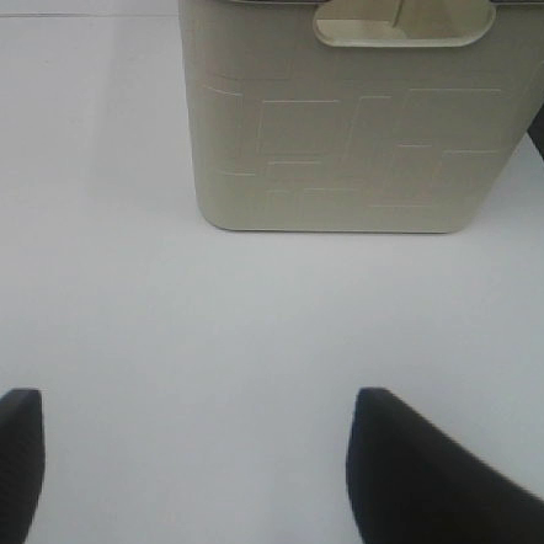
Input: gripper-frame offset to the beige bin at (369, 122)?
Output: right: 11.1cm, then up: 2.5cm, then forward: 28.0cm
